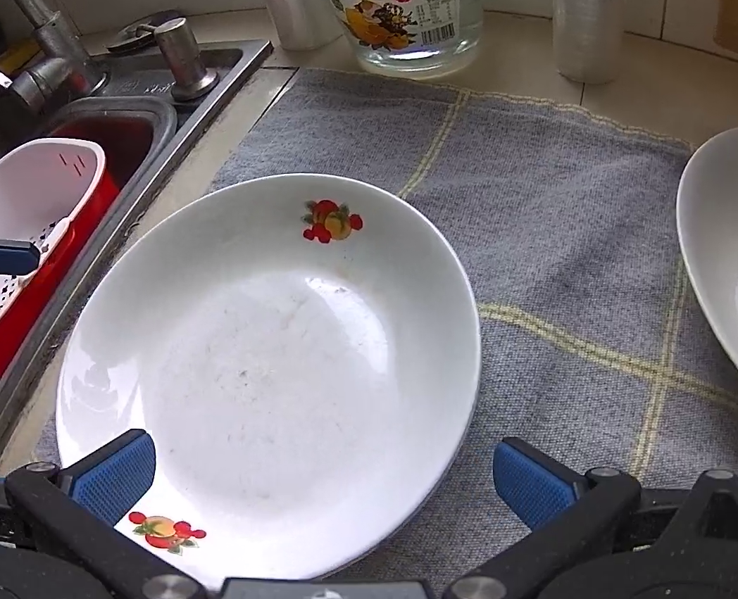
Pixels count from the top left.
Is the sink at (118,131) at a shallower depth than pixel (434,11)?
no
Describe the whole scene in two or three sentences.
A white plate decorated with small fruit designs rests on a grey cloth with yellow stripes, with part of another white dish at the right edge. A metal sink holding a red and white basket is on the left, and a clear container with a colourful label stands at the back. Two blue-padded gripper fingers reach in from the bottom of the view.
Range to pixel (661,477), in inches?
6.8 in
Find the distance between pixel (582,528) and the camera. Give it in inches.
2.8 in
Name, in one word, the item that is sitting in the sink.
Basket
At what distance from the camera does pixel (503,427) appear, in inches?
7.6 in
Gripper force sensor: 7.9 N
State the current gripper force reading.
The gripper force reading is 7.9 N.
